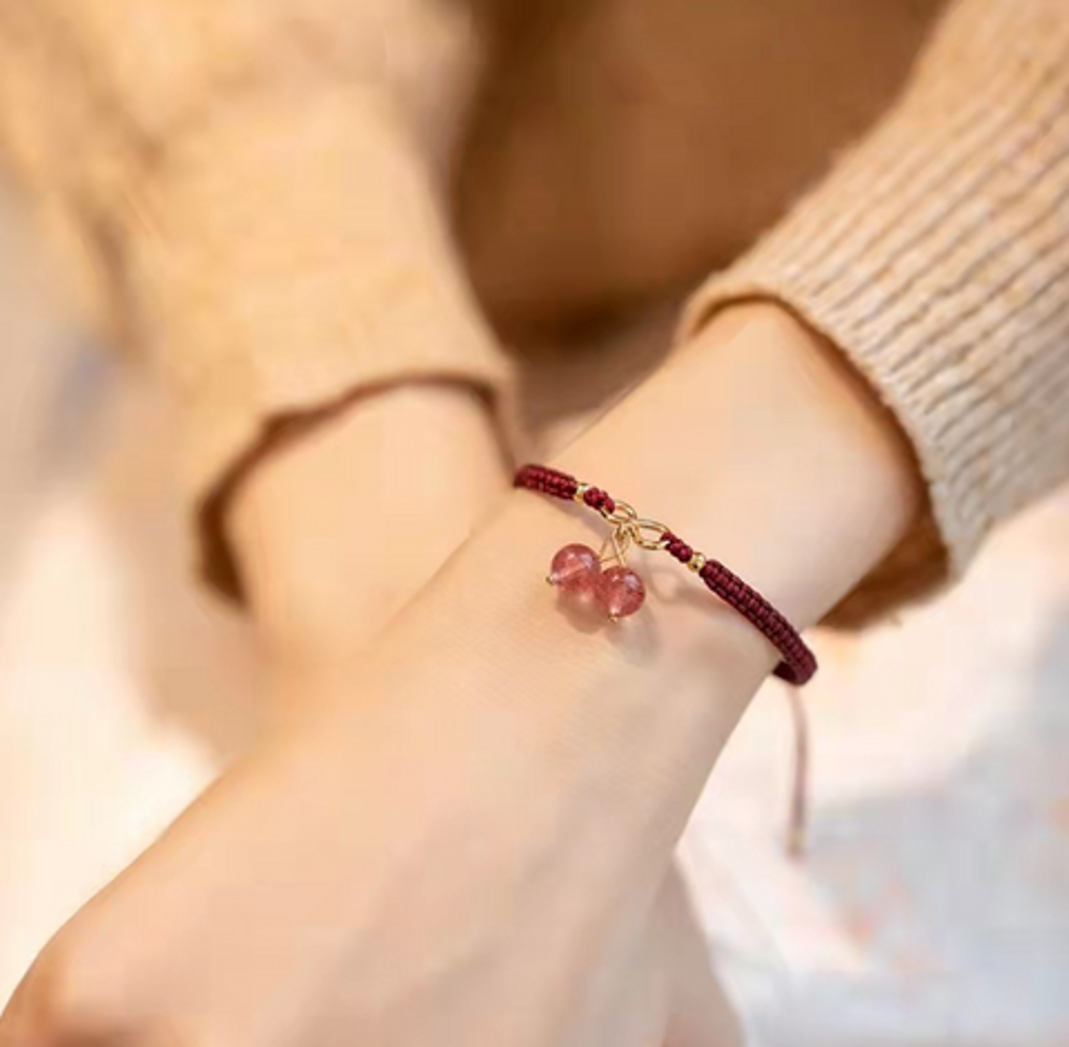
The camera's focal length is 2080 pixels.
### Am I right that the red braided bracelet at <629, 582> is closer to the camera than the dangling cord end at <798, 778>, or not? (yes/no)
yes

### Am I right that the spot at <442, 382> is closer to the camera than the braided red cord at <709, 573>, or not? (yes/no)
no

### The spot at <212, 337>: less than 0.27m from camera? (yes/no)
no

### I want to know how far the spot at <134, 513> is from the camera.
~57.9cm

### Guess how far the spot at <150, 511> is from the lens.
~57.9cm

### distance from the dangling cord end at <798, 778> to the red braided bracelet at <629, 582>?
~15.7cm

